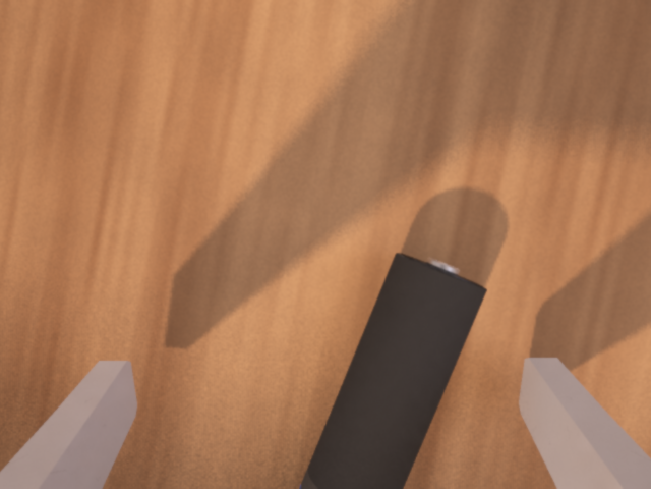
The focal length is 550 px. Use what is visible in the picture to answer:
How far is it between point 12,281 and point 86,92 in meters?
0.045

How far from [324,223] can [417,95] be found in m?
0.032

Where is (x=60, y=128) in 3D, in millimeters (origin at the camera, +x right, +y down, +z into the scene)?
(-58, -25, 119)

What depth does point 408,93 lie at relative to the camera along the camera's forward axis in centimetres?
11.3

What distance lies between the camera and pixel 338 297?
0.115 metres

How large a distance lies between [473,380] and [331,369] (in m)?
0.030

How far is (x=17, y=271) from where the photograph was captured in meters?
0.121

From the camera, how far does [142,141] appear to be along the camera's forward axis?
4.63 inches

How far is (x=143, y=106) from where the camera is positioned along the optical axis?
0.117 meters

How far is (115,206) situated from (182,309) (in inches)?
1.05

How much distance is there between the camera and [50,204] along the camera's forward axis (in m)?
0.120

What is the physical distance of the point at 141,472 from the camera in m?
0.120

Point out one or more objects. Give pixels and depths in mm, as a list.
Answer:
- battery [396, 377]: 96 mm

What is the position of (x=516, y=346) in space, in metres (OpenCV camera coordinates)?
(0.039, 0.021, 0.112)

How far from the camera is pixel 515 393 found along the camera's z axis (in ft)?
0.370
